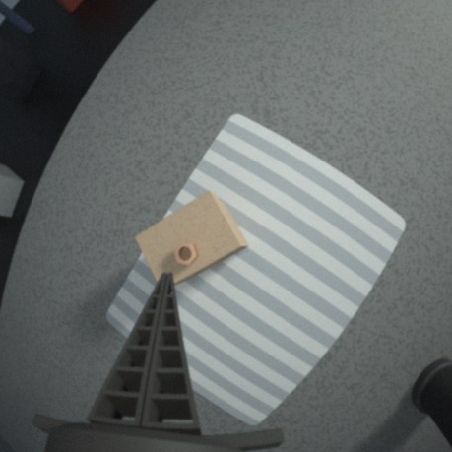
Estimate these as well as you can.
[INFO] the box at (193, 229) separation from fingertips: 91 mm
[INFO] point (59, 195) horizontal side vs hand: left
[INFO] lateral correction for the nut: right 2 mm
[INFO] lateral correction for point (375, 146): right
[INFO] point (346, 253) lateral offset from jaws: right 203 mm
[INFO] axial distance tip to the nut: 72 mm
